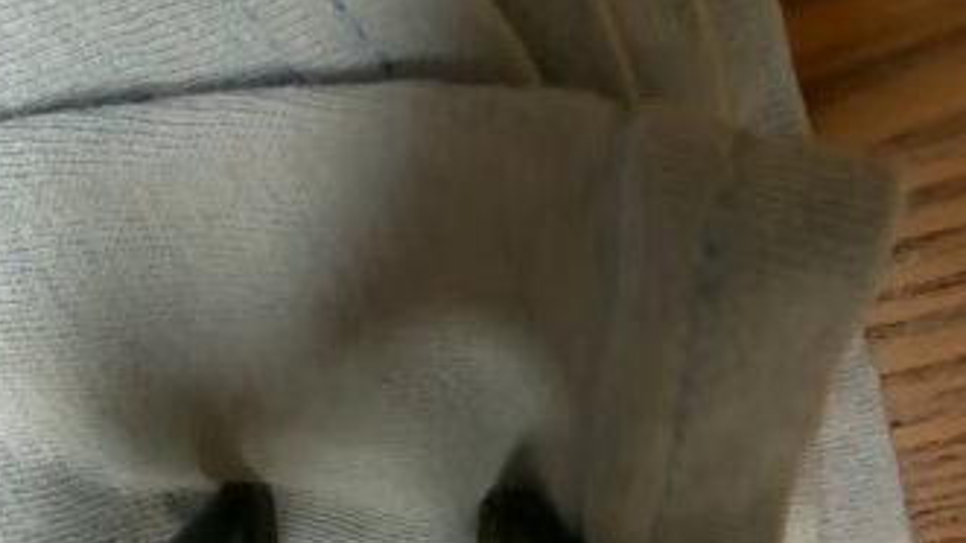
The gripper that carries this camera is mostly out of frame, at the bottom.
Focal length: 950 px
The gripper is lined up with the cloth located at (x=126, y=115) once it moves 1.9 cm to the left and 4.6 cm up.
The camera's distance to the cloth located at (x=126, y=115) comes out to 7.3 cm.
